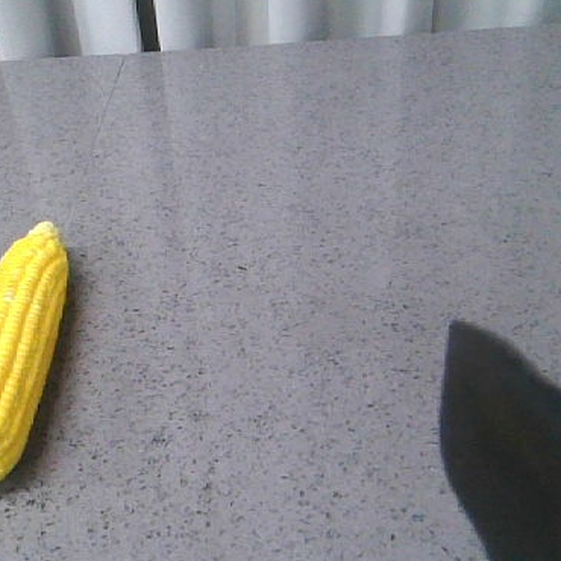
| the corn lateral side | left |
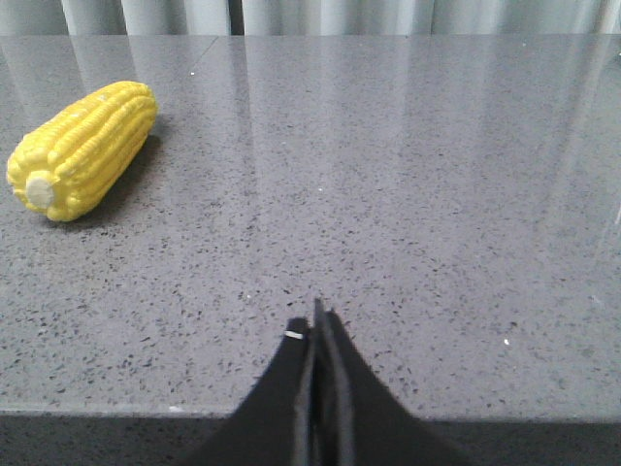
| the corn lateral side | left |
